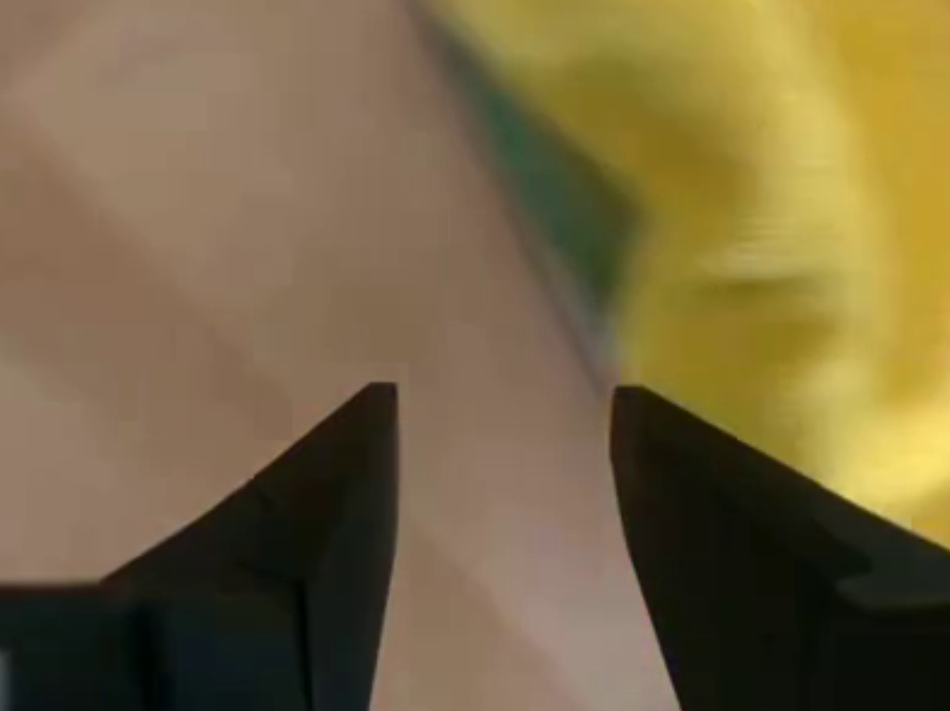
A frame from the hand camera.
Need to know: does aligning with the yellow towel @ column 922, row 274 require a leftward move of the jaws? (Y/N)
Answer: N
